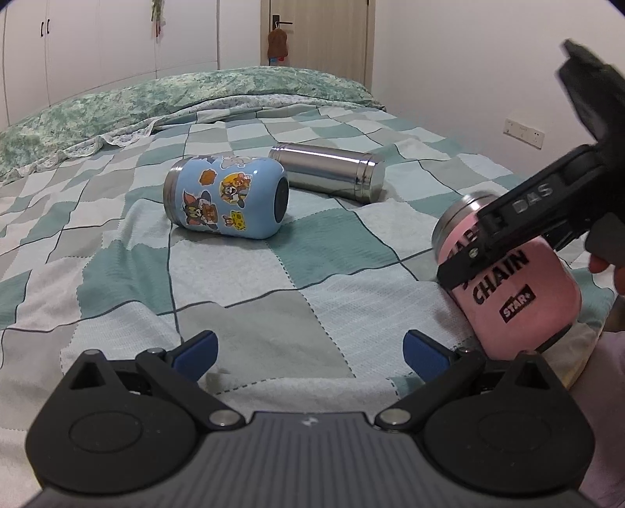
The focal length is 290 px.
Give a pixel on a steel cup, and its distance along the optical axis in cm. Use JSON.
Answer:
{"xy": [332, 172], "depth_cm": 34.1}

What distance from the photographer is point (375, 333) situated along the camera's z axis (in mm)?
189

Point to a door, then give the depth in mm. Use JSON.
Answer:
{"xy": [316, 31], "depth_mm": 1653}

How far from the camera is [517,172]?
1.202 m

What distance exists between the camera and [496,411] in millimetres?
54

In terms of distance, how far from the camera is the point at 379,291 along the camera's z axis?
217mm

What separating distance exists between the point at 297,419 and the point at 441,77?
1991mm

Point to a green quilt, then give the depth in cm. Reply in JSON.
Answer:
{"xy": [156, 97], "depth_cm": 71.5}

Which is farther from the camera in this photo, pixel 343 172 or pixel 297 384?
pixel 343 172

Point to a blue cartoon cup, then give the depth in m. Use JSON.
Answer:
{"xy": [231, 197], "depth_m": 0.243}

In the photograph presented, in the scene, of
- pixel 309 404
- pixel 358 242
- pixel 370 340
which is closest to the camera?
pixel 309 404

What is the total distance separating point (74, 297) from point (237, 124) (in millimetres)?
629

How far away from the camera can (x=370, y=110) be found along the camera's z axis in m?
0.828

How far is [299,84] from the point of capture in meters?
0.851

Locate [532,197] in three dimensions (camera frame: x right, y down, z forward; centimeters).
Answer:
(10.7, -3.1, 11.2)

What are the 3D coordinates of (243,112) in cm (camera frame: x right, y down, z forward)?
(-20.4, -43.1, 76.1)

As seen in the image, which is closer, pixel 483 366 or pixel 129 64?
pixel 483 366

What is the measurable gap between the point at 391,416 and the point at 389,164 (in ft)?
1.470

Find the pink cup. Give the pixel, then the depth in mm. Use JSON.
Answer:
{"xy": [519, 296], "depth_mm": 134}

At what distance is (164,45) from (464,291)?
2.129 metres

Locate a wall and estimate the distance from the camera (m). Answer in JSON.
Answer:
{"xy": [468, 78], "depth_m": 1.267}

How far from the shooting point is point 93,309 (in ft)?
0.597

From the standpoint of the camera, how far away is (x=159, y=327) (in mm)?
169
